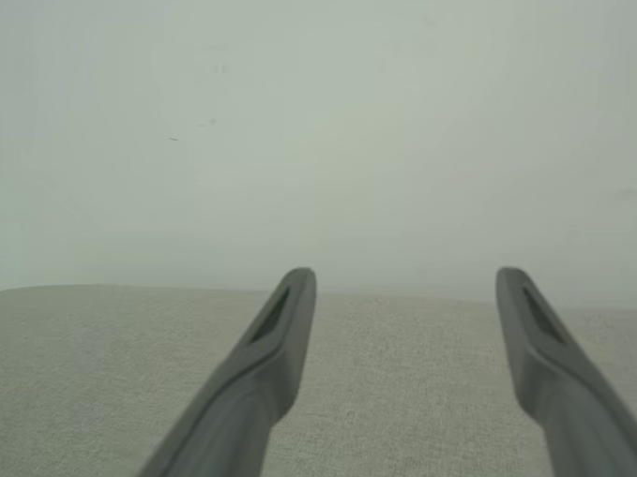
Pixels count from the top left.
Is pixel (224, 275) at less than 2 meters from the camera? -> Yep.
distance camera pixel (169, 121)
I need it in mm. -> Roughly 746 millimeters.
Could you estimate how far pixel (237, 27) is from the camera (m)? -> Roughly 0.655 meters.
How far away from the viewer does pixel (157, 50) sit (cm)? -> Roughly 71.3 centimeters.
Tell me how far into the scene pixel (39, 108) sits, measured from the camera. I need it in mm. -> Roughly 834 millimeters.
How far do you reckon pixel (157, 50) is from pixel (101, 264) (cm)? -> Roughly 40.7 centimeters.
